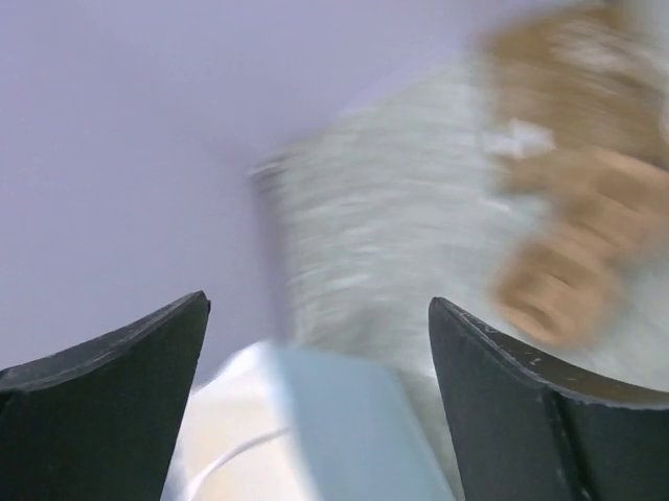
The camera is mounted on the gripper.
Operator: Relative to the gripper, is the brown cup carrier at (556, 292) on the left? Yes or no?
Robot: No.
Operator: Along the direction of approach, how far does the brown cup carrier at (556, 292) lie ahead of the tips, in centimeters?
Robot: ~17.5 cm.
